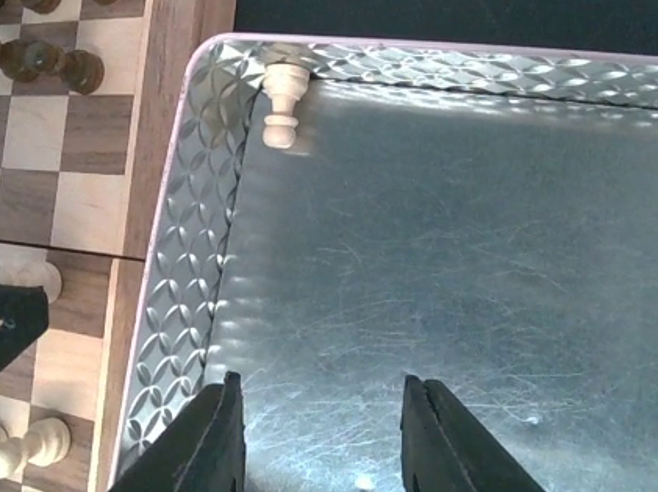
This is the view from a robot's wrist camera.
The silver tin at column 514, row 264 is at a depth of 19.1 cm.
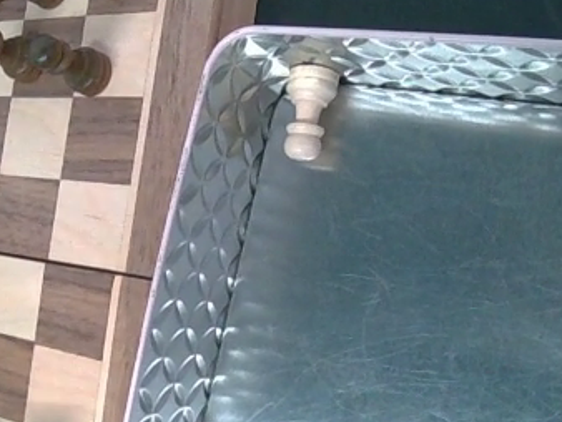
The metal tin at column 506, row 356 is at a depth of 18.0 cm.
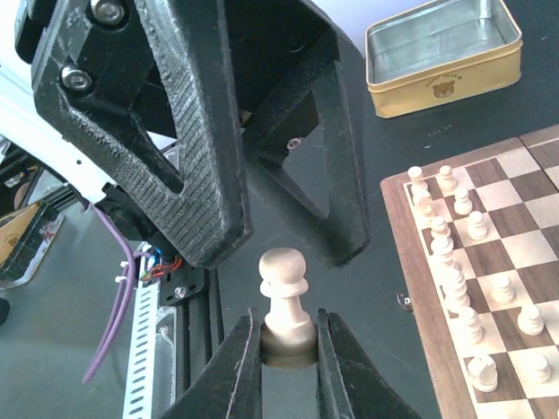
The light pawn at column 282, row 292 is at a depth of 8.9 cm.
